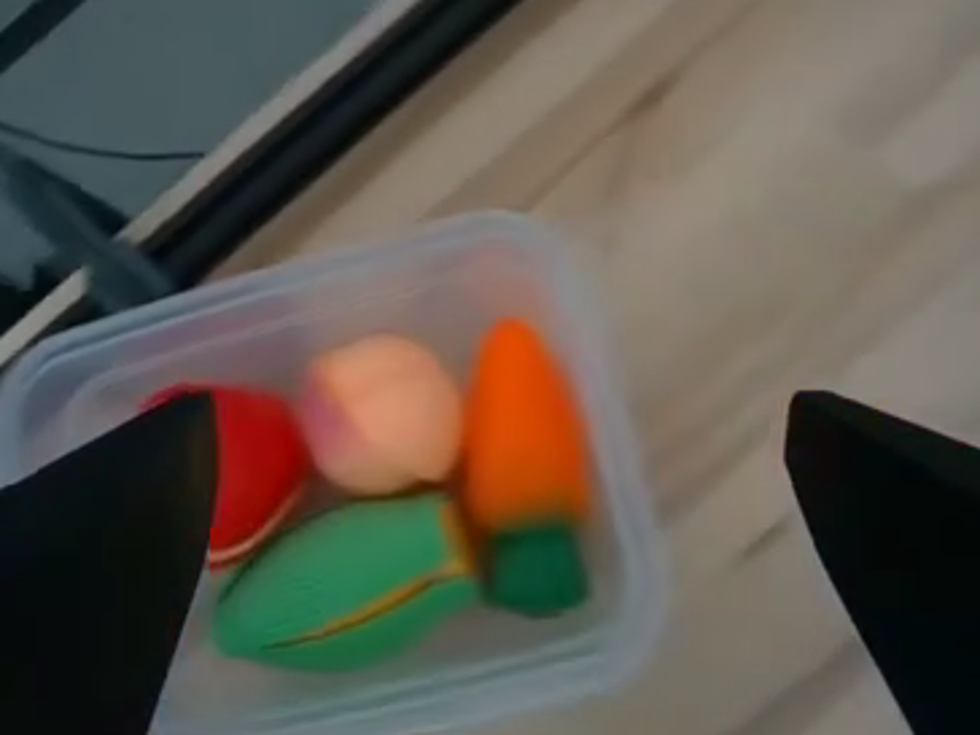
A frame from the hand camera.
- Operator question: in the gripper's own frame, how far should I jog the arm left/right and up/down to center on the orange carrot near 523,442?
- You'd move 0.7 in right and 3.1 in down.
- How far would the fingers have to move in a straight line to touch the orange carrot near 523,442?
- I estimate 6.3 in.
